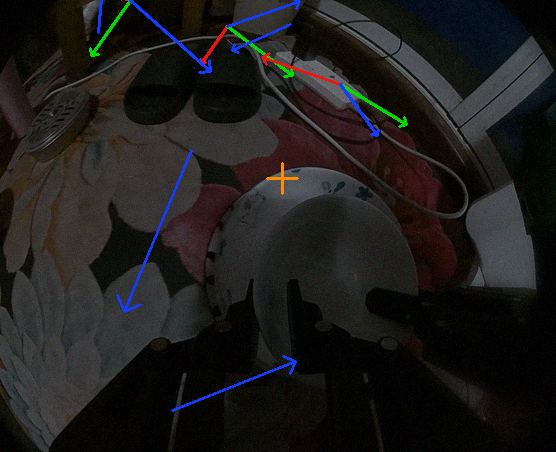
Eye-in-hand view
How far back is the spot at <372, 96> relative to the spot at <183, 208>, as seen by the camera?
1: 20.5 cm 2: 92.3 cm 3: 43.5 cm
1: 20.5 cm
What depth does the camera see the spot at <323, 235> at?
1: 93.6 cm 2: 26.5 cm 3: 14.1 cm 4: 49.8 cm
3: 14.1 cm
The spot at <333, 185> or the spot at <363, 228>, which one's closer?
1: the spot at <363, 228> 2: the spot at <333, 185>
1: the spot at <363, 228>
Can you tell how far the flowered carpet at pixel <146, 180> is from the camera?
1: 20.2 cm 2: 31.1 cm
1: 20.2 cm
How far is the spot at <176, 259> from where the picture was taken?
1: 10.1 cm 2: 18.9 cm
2: 18.9 cm
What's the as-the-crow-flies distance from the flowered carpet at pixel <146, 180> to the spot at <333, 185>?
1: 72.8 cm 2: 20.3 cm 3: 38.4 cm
2: 20.3 cm
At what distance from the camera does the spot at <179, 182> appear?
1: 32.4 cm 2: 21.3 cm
2: 21.3 cm
